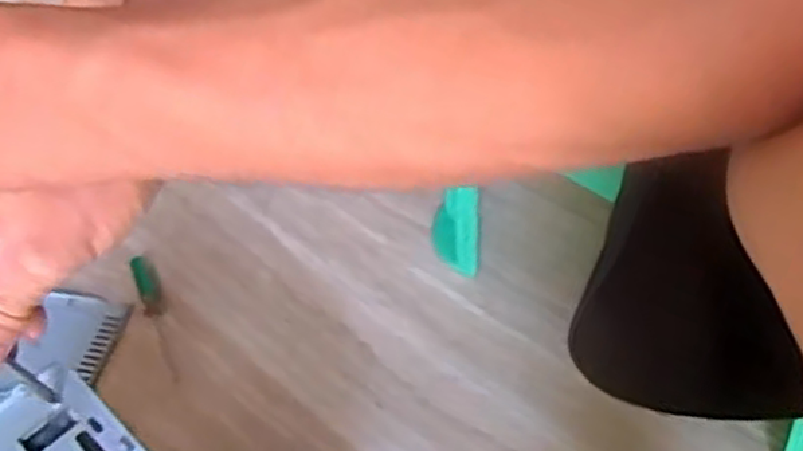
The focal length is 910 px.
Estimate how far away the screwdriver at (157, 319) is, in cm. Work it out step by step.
Opposite edges: (137, 255), (177, 380)
True span parallel to the image plane ~ 9.4 cm
Span in the image = sqrt((177 - 137)**2 + (380 - 255)**2) = 131 px
Distance = focal length * true span / span in the image = 910 * 9.4 / 131 = 65.3 cm
